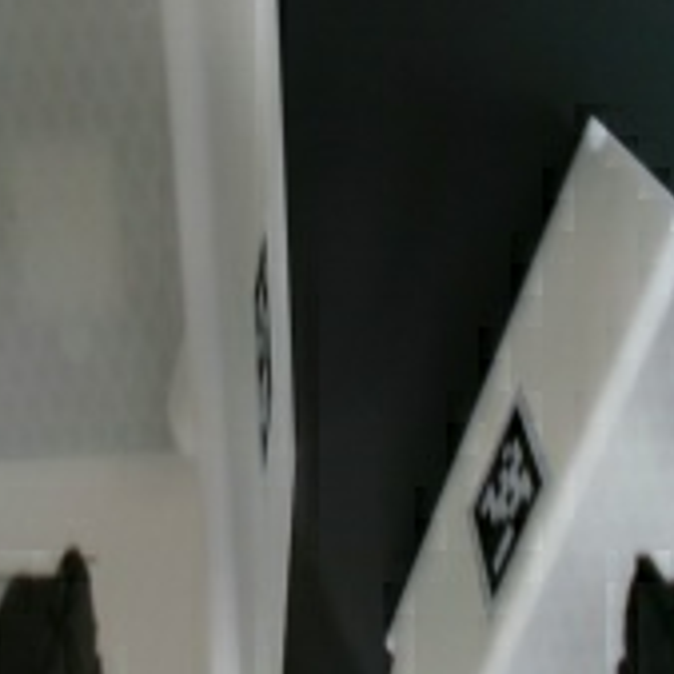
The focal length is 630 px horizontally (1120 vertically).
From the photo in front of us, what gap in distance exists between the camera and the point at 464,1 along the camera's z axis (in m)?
0.151

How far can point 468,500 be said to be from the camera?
0.169 m

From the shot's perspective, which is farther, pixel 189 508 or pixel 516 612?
pixel 189 508

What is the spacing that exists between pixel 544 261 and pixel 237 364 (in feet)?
0.335

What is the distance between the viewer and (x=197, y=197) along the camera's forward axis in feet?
0.226

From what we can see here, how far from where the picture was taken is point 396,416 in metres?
0.178

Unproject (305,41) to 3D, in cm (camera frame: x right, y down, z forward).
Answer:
(-0.8, -4.1, 15.3)

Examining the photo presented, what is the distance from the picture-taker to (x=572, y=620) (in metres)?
0.191

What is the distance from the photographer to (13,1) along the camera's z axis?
14.8 cm

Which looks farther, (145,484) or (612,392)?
(145,484)

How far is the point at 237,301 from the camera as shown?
0.281 feet

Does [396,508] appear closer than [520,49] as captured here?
No

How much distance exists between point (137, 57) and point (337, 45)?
4.9cm

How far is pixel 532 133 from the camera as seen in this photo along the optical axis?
158mm

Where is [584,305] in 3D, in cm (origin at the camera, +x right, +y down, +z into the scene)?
(5.5, -0.4, 14.1)

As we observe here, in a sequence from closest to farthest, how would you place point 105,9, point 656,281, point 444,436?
point 656,281 → point 105,9 → point 444,436

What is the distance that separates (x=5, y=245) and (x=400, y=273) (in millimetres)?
104

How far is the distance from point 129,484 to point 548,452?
4.33 inches

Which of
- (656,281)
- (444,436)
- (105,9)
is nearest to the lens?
(656,281)

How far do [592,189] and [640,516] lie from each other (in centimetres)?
6.4

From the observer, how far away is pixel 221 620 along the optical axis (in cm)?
8.1

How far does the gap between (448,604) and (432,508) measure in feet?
0.073

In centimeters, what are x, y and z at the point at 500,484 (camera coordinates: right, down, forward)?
(4.0, 2.0, 15.6)
